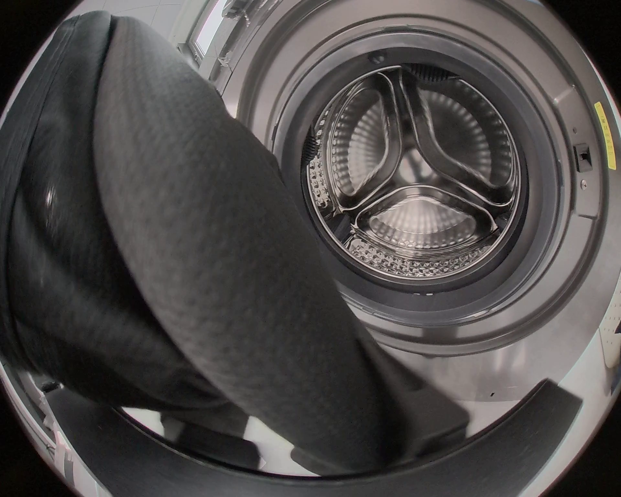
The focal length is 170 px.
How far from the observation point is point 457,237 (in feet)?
1.083

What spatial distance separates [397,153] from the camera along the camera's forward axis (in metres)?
0.328

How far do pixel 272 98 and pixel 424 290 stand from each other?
1.093ft

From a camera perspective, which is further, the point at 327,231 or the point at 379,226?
the point at 379,226

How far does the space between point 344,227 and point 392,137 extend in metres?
0.266

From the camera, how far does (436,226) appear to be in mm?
363

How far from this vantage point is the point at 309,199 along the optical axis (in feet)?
0.928

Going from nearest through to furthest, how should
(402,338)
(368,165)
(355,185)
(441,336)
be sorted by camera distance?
(441,336), (402,338), (368,165), (355,185)

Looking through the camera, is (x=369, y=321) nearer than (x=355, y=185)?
Yes

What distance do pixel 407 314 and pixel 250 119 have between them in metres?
0.339

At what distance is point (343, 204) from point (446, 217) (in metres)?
0.294

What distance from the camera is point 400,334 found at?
8.93 inches

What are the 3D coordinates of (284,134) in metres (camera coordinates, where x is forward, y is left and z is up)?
(0.167, 0.030, 0.129)

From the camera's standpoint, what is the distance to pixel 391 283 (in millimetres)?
258

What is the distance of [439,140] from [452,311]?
33.5cm

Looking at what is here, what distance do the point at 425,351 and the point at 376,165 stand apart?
0.408 meters

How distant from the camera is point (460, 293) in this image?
16.6 centimetres

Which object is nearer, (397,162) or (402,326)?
(402,326)

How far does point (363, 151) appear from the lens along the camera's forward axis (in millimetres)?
386

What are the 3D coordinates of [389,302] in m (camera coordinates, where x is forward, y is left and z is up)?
(0.228, -0.117, -0.080)

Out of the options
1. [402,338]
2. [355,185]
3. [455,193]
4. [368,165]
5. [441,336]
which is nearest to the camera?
[441,336]

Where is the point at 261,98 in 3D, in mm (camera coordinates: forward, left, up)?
(159, 61, 183)

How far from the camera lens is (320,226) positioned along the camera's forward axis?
296 mm
